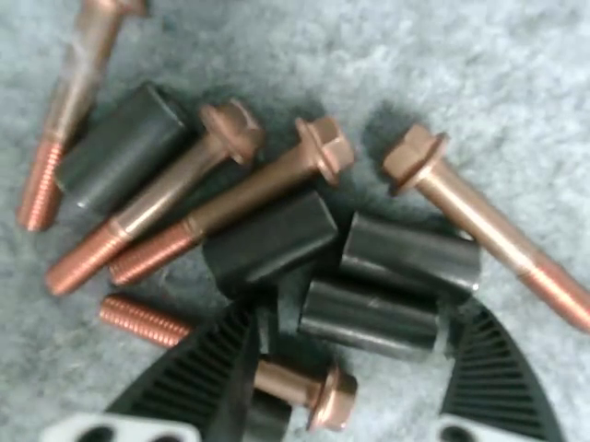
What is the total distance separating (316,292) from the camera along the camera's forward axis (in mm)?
100

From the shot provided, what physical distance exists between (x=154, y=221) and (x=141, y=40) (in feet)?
0.154

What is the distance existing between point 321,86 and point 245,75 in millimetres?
20

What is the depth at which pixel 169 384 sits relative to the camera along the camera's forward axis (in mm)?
81

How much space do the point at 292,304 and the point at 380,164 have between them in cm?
4.5

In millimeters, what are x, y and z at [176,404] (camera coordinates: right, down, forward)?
(-24, 34, 78)

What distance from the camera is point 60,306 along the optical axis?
119 mm

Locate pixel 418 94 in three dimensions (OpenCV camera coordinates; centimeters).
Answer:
(2.9, -3.2, 10.6)

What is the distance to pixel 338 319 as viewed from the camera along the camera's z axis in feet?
0.328

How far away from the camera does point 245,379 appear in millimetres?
97

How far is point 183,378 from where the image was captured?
8.3 centimetres

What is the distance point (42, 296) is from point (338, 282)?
0.278ft

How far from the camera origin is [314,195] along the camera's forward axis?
0.099 metres

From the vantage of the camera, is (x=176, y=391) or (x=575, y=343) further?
(x=575, y=343)

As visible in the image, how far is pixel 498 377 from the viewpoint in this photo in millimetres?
85

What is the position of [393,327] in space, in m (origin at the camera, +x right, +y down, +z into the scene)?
(0.021, 0.026, 0.101)

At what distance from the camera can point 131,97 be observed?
98 mm

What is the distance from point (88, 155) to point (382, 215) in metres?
0.075

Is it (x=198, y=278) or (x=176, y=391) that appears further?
(x=198, y=278)

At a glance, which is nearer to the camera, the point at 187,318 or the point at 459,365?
the point at 459,365

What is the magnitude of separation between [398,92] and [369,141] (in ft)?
0.046
